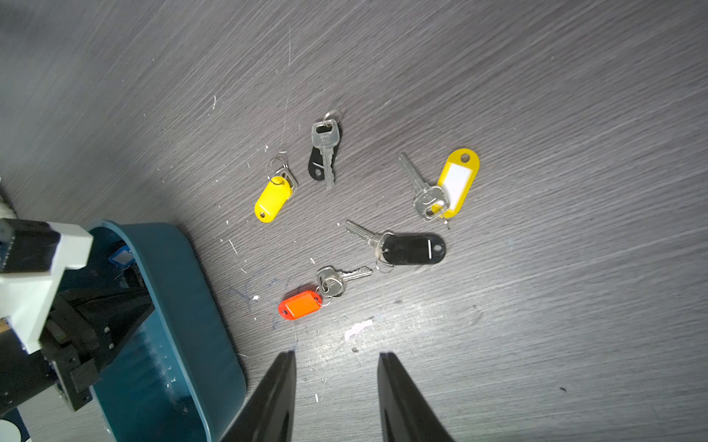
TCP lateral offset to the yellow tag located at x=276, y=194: 65 millimeters left
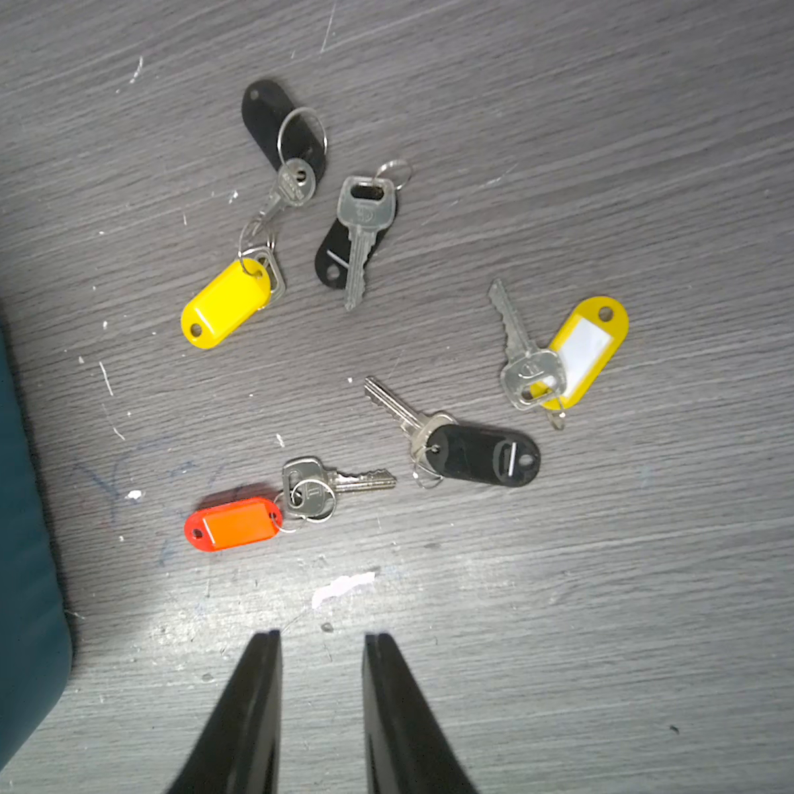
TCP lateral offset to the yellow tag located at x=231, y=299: 49 millimeters left
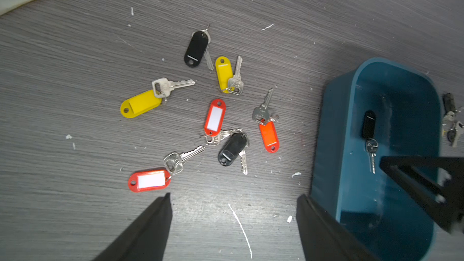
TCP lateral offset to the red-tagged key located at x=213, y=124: 21 millimeters left
